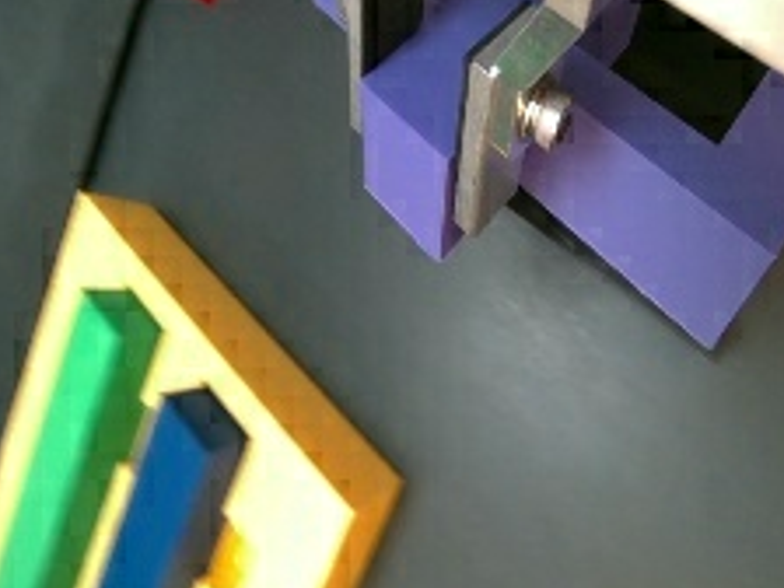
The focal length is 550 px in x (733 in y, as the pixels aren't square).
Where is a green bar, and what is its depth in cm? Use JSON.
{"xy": [92, 414], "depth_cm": 28.4}
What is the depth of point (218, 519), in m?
0.277
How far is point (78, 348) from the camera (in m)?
0.289
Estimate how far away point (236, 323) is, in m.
0.317
